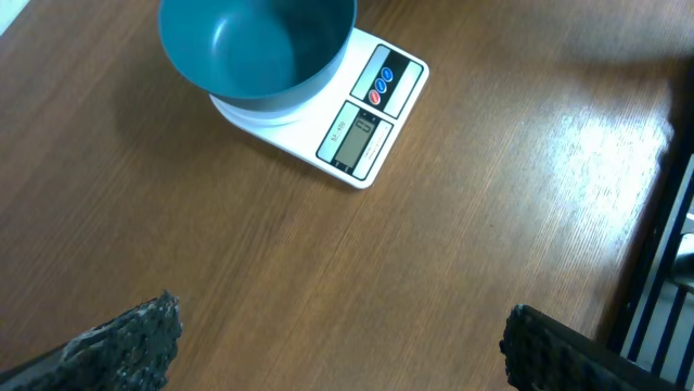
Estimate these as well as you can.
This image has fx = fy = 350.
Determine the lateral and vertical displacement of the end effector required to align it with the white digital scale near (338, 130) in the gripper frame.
It's 0.009 metres to the left and 0.025 metres down in the gripper's frame.
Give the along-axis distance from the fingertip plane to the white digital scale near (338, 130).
Around 0.276 metres to go.
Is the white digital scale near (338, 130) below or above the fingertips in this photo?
In the photo, the white digital scale near (338, 130) is above the fingertips.
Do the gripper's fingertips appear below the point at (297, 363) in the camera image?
No.
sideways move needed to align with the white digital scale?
Probably 0.009 metres to the left.
